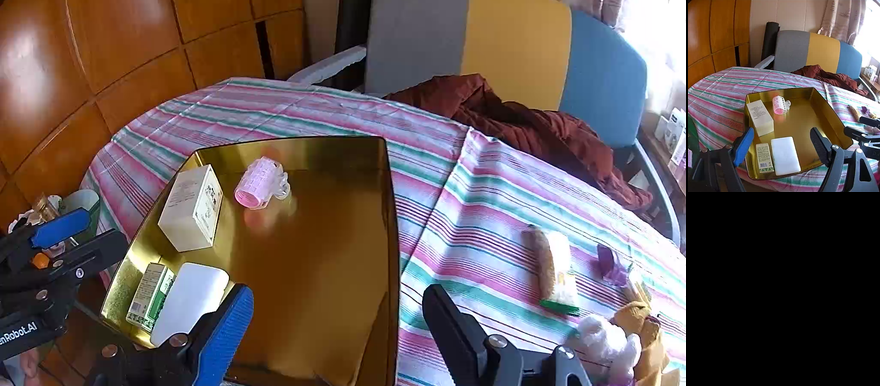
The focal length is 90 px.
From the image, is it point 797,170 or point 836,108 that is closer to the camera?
point 797,170

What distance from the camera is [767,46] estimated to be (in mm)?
1033

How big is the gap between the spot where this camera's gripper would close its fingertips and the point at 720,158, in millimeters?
94

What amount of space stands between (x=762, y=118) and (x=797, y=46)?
96.6 centimetres

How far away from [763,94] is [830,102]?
12.45 inches

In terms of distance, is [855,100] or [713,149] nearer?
[713,149]

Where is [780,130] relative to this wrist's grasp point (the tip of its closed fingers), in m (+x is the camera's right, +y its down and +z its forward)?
(-0.007, 0.059, 0.136)

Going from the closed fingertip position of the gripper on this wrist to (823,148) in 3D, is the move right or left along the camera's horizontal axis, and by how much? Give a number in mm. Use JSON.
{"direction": "right", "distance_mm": 42}

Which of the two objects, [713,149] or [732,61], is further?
[732,61]

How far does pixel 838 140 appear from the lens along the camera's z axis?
0.232 meters

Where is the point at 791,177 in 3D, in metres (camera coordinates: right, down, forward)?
(0.020, 0.194, 0.151)

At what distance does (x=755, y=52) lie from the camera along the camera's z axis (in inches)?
51.29

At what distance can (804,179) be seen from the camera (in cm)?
14.6

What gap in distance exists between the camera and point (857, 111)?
0.328m

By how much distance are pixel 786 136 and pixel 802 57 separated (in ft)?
3.063

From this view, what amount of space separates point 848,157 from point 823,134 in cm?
22.5

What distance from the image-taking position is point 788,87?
0.456 meters

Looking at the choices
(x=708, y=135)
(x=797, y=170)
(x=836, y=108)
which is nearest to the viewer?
(x=797, y=170)

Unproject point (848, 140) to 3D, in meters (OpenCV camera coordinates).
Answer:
(0.192, 0.126, 0.191)

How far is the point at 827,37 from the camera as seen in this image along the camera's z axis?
816mm

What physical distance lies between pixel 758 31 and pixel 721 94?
121.0 centimetres

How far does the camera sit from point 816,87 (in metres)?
0.477

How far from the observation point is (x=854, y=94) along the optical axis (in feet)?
1.619

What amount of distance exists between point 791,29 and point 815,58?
1.850 feet

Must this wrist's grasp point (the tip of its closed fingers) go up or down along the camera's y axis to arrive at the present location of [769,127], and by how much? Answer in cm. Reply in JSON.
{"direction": "down", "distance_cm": 4.1}

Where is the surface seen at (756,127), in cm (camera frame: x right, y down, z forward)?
(-6.8, 7.8, 20.8)

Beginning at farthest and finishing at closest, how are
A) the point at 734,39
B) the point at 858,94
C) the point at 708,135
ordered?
1. the point at 734,39
2. the point at 858,94
3. the point at 708,135
